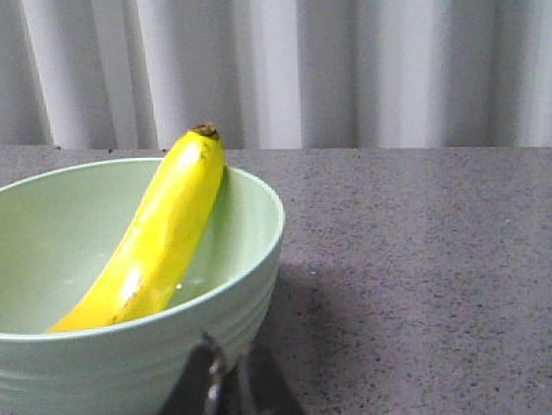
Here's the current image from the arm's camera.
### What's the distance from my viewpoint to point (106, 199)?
Estimated at 434 mm.

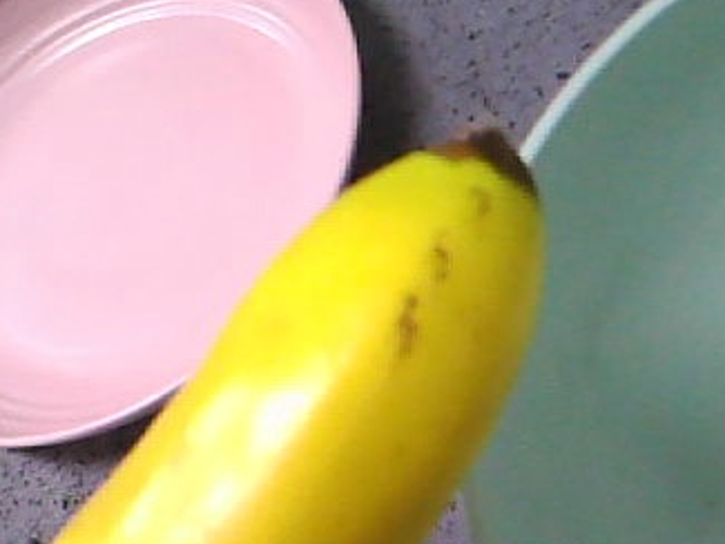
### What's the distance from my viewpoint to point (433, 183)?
Estimated at 139 mm.

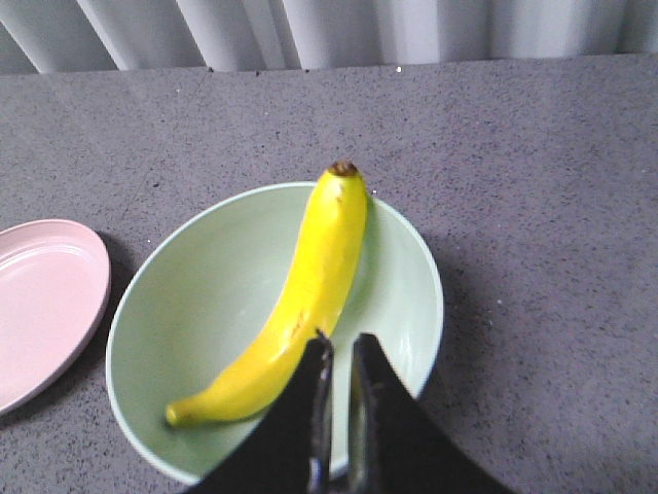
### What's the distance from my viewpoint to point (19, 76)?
Estimated at 747 mm.

